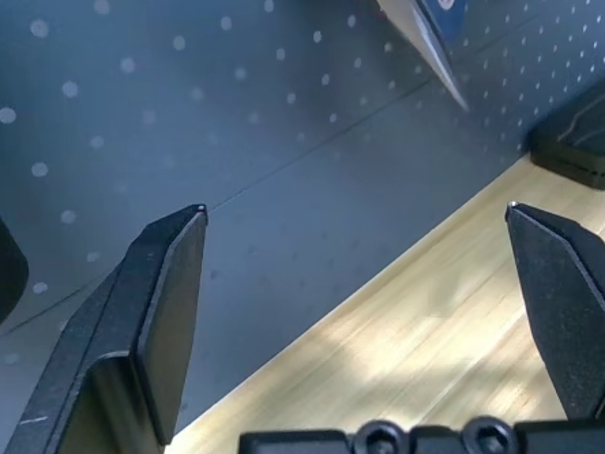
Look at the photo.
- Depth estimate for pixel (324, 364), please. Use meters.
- around 0.351 meters
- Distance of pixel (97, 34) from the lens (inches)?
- around 8.0 inches
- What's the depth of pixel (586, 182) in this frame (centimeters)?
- around 45.5 centimeters
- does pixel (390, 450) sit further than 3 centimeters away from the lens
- yep
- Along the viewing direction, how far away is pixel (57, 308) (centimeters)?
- around 23.9 centimeters
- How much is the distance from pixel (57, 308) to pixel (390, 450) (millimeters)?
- around 211 millimeters
